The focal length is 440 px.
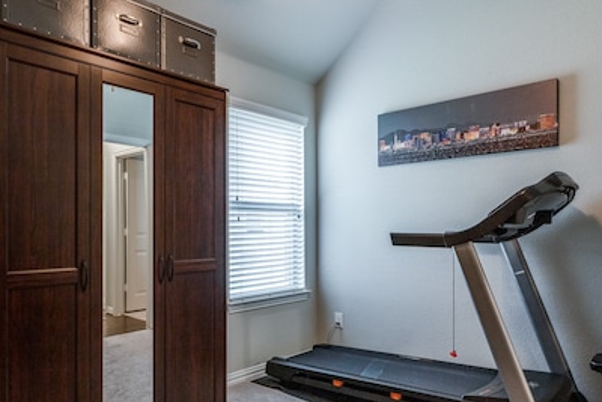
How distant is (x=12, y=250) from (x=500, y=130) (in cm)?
300

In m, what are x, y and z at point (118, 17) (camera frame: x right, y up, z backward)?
(-0.86, 0.86, -2.04)

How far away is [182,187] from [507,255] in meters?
1.98

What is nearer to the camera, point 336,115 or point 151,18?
point 151,18

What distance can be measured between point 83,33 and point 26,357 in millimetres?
1402

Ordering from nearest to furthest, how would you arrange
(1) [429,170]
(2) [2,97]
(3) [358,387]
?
(2) [2,97], (3) [358,387], (1) [429,170]

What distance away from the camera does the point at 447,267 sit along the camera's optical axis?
3.39m

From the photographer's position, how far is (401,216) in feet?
11.9

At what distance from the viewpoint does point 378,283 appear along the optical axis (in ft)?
12.2

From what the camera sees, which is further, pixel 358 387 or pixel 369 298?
pixel 369 298

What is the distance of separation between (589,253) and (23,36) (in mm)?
3232

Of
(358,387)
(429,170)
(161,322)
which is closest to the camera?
(161,322)

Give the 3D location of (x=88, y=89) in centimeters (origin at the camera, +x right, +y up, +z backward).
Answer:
(-94, 49, -188)

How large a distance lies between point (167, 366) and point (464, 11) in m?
3.14

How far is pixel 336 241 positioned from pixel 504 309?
4.64 feet

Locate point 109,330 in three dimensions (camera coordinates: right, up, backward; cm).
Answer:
(-90, -61, -193)

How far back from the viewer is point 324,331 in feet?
13.2

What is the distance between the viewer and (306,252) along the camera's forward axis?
402cm

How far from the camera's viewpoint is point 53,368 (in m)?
1.69

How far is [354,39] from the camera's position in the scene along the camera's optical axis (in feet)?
13.0

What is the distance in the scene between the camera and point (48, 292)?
1.70m

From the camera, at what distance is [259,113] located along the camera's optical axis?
3627 millimetres

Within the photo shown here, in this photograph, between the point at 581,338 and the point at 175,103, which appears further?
the point at 581,338
